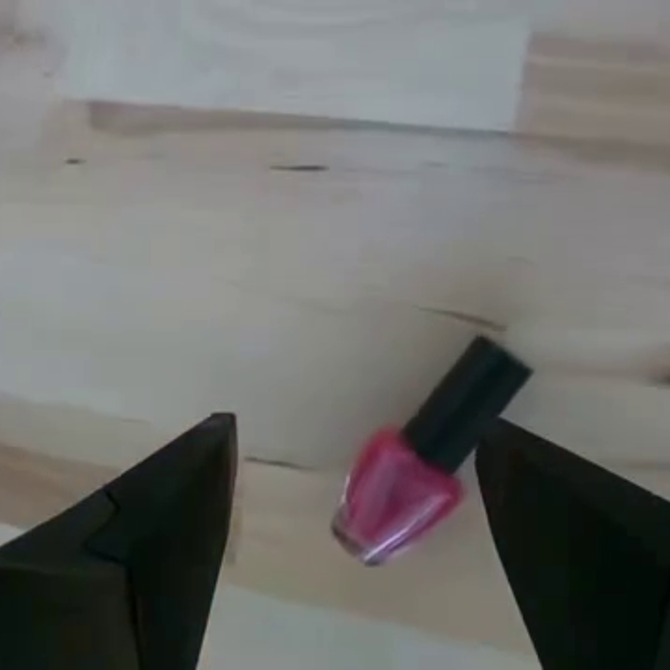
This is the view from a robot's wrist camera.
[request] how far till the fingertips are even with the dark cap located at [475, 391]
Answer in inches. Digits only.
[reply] 1.3
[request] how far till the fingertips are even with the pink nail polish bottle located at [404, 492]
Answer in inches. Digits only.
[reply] 1.2
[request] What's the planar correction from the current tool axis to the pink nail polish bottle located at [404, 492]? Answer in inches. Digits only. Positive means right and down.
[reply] [0.6, 1.3]
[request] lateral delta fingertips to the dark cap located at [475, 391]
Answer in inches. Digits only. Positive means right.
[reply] 1.2
